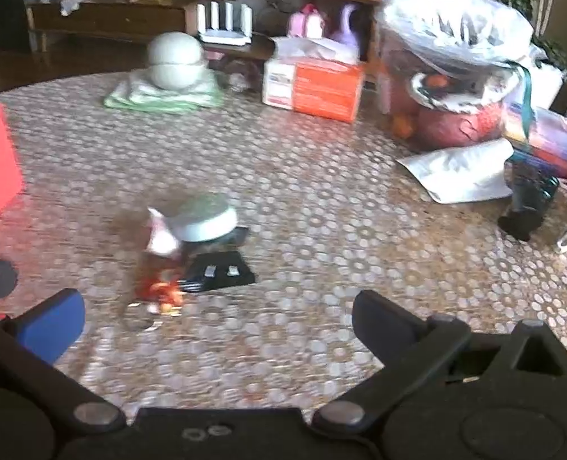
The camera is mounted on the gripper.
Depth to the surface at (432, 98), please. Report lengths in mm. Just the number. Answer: 474
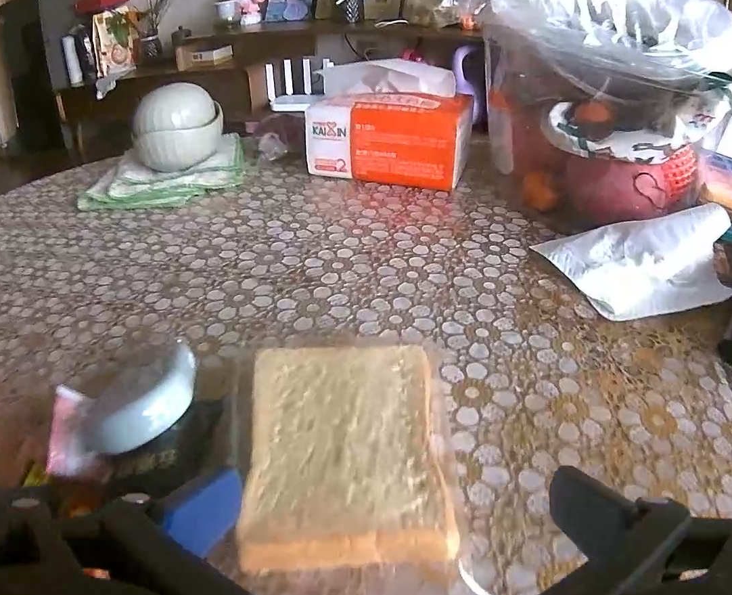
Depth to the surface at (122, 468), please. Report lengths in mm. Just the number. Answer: 168
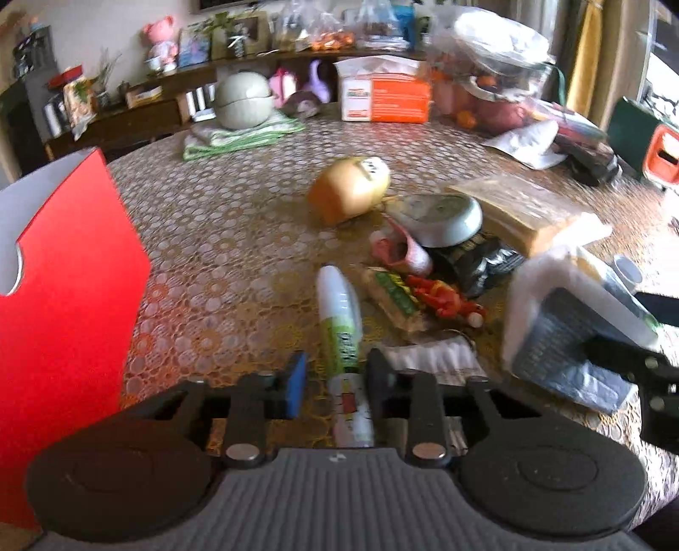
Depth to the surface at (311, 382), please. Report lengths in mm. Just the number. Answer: 162
